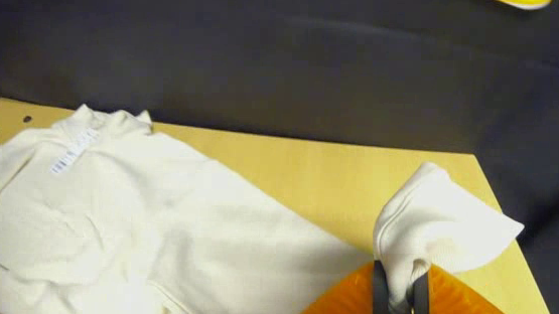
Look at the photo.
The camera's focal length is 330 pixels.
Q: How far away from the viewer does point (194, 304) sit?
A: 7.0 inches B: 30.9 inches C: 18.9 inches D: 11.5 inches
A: D
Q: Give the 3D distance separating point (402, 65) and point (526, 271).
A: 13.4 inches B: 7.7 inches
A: A
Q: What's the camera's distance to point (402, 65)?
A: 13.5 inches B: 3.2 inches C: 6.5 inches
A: A
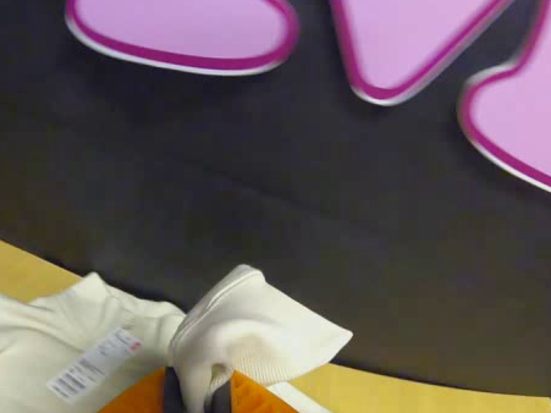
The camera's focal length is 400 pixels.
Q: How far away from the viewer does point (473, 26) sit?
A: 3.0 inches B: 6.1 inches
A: B
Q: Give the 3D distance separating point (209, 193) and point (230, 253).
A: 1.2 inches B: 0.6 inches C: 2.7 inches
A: C
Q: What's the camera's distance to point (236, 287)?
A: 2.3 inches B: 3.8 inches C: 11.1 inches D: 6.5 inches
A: D
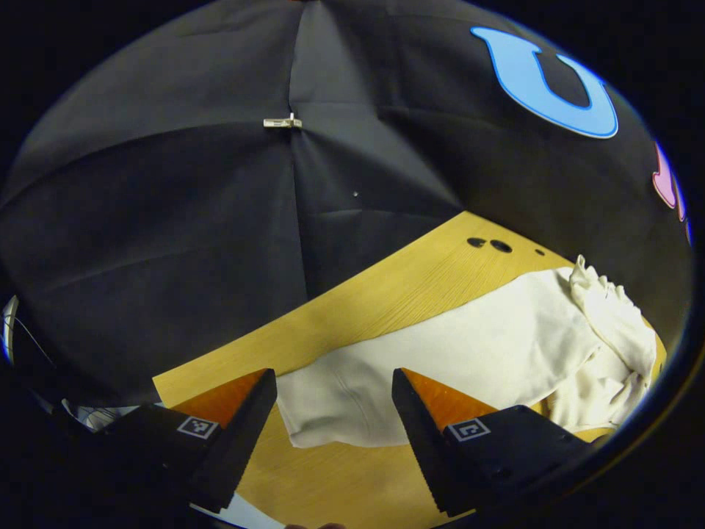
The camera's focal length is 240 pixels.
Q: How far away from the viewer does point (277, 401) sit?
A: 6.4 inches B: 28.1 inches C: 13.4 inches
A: A
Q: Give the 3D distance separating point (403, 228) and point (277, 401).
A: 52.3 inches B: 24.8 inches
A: B
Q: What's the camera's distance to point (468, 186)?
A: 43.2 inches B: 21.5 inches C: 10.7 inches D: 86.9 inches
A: B
